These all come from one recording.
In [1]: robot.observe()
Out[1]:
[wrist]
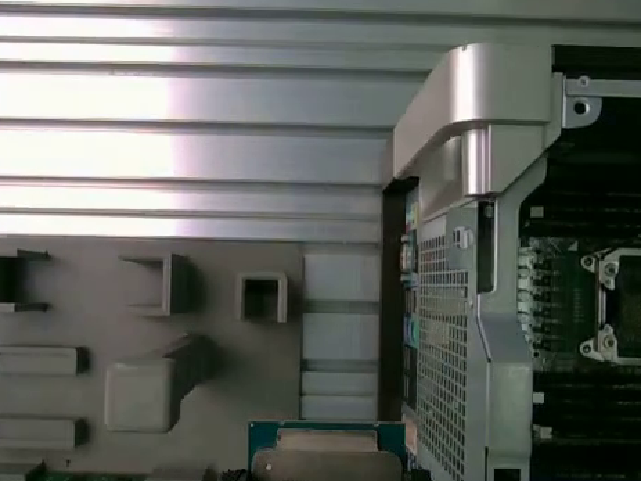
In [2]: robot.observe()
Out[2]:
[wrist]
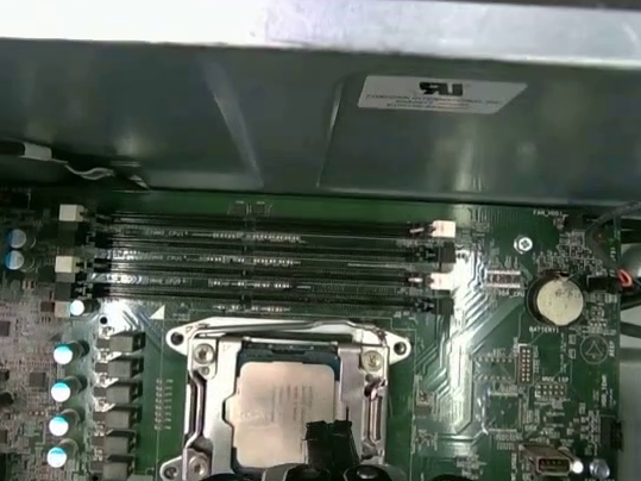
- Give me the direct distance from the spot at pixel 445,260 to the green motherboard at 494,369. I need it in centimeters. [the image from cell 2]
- around 6 cm
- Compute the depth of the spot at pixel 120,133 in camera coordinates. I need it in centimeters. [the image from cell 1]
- around 37 cm
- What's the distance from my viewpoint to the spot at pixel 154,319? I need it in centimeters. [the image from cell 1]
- around 36 cm
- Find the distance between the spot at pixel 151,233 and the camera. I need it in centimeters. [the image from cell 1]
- around 37 cm
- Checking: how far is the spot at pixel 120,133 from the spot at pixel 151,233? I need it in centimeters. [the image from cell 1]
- around 7 cm
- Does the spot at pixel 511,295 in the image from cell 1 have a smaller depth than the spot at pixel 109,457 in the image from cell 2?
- no
